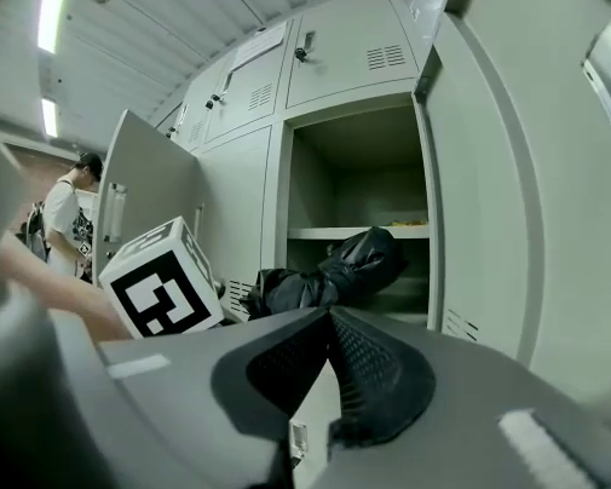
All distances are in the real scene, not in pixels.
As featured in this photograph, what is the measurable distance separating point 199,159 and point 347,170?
491 millimetres

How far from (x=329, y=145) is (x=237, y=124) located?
0.776ft

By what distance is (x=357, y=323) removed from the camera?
8.8 cm

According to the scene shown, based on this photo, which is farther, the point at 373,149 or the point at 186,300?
the point at 373,149

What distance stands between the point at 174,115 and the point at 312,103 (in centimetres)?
281.4

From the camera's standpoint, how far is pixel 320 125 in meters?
0.32

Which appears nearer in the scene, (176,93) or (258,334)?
(258,334)

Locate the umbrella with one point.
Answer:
(333, 269)

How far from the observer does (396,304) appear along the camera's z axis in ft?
1.55

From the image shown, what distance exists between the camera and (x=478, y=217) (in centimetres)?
12.1

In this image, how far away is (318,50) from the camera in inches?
10.58

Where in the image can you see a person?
[70,219]

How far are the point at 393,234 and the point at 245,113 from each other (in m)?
0.43

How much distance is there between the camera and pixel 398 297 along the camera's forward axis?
20.34 inches

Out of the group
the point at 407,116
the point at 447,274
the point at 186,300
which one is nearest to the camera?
the point at 186,300

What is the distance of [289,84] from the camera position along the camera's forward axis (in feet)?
1.00

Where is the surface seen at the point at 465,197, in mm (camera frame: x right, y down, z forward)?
(162, -43, 141)

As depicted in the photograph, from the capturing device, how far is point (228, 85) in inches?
16.76

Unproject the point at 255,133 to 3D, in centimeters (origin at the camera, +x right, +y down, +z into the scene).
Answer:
(-11.2, -23.2, 34.4)
